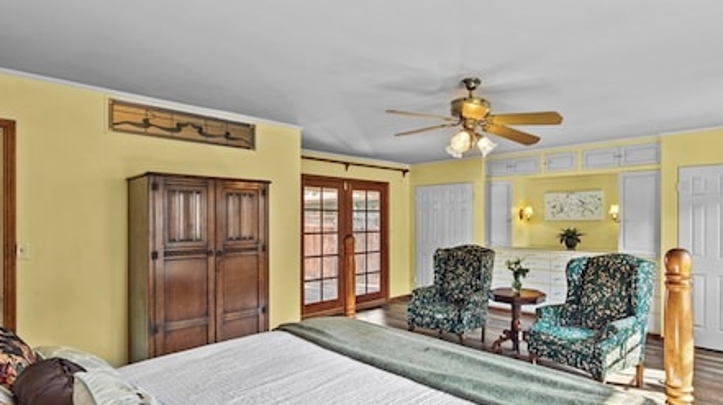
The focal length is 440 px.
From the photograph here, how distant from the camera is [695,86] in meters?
2.90

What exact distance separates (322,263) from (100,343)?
3049 millimetres

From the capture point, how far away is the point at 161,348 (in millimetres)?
3422

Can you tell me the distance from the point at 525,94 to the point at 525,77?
0.36m

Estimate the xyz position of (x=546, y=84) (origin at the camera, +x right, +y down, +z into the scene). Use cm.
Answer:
(131, -83, 299)

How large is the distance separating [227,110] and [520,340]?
3.59m

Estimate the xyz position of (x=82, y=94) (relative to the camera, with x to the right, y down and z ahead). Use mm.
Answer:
(-2010, -785, 3536)

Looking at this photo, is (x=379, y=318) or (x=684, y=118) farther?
(x=379, y=318)

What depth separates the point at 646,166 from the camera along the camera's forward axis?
15.0ft

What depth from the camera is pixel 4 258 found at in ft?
10.5

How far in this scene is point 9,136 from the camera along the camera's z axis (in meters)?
3.24

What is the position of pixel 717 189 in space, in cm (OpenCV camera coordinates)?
(352, -13, 399)

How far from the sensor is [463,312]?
4136 mm

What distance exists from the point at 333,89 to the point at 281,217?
1751 millimetres

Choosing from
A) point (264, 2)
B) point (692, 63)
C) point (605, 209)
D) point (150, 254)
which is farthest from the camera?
point (605, 209)

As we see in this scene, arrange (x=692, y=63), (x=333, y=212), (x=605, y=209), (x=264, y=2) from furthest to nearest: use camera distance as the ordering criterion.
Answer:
(x=333, y=212) > (x=605, y=209) > (x=692, y=63) > (x=264, y=2)

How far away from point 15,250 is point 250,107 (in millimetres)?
1917

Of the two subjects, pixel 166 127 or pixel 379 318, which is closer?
pixel 166 127

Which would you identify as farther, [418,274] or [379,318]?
[418,274]

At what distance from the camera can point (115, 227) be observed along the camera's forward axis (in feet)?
12.0

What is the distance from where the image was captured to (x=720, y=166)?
13.1 feet

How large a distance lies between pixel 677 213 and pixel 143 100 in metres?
5.11

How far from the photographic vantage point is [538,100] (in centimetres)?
336
